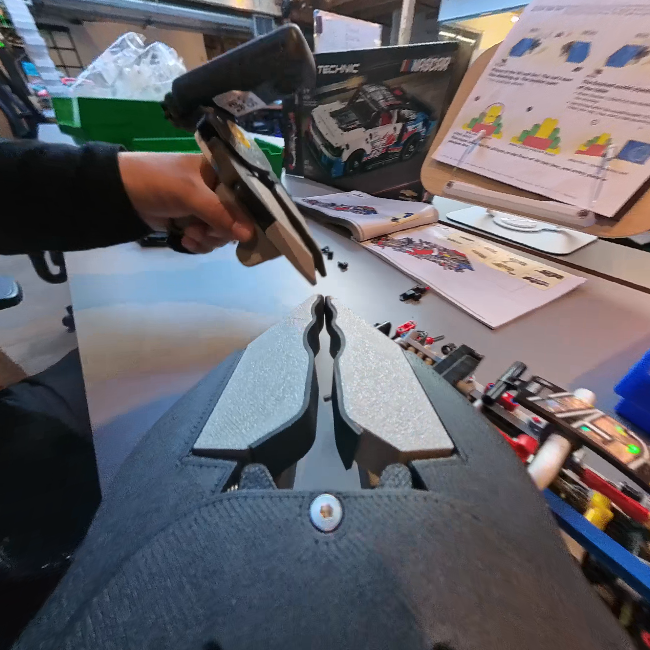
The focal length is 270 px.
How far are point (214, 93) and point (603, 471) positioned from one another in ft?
1.258

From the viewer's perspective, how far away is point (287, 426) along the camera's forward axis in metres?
0.069

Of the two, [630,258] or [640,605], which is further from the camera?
[630,258]

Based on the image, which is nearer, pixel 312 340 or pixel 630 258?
pixel 312 340

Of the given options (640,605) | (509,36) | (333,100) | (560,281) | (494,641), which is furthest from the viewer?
(333,100)

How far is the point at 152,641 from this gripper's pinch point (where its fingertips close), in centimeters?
13.1

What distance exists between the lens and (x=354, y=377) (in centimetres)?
8.5

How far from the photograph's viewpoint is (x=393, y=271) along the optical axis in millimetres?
383

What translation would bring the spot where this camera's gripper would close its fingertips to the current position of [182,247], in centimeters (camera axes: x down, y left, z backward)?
(-6.2, 14.0, -11.6)

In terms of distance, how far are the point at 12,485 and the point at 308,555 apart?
232mm

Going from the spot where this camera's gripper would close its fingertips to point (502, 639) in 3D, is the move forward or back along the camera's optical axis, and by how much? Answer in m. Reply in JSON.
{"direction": "back", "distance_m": 0.116}

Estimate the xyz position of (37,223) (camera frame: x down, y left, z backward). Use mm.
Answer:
(-86, 243, -230)

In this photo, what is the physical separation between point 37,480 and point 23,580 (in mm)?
52

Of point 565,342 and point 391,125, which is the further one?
point 391,125

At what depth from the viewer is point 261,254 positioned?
9.65 inches

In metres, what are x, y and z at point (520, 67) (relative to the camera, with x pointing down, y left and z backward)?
(-0.395, -0.300, -0.419)

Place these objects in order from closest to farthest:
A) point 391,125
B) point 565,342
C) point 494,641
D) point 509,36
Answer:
point 494,641, point 565,342, point 509,36, point 391,125

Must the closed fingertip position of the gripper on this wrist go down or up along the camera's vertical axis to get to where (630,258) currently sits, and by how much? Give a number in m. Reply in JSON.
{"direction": "up", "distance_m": 0.092}

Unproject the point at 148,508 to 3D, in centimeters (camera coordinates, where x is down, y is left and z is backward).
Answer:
(3.6, 3.5, -5.4)

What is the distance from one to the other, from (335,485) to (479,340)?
201 mm

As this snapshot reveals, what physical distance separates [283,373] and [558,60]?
2.002 ft

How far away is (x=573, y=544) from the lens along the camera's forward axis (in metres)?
0.134

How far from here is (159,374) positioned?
231mm

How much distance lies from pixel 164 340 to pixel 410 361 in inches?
9.94

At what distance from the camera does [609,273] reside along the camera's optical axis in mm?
392

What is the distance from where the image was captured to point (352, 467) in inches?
6.94

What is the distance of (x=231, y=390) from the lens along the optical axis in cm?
8.0
